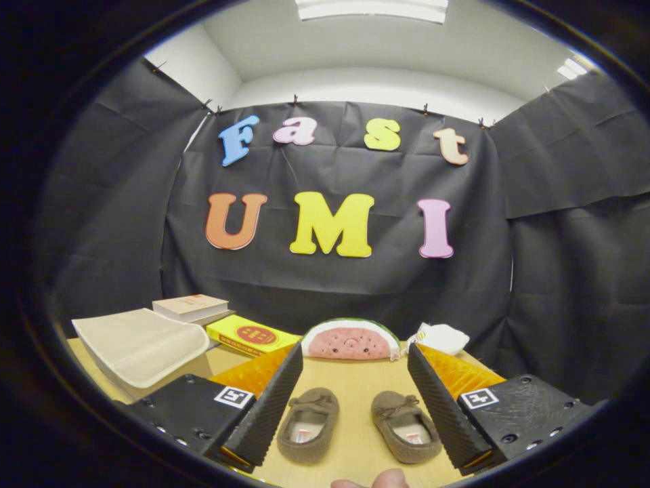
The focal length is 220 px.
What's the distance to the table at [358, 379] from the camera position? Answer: 44.5 centimetres
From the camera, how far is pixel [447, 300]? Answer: 82.7 centimetres
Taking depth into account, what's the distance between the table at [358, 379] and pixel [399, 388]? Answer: 11.0 centimetres
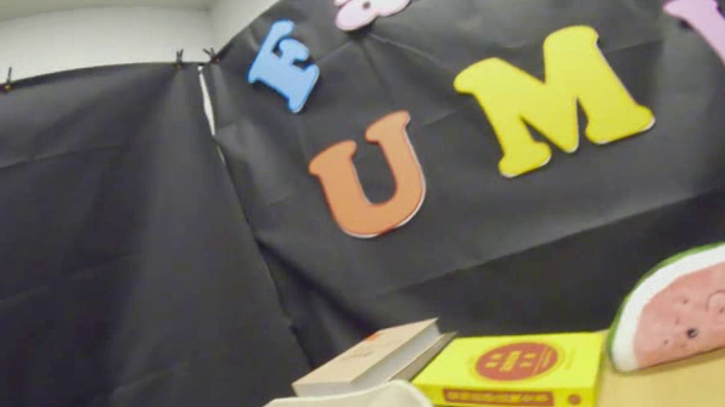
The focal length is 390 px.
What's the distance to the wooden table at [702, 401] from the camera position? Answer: 25.0 centimetres
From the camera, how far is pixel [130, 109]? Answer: 112.7 centimetres
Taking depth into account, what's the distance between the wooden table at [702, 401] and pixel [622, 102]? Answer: 66.3 centimetres
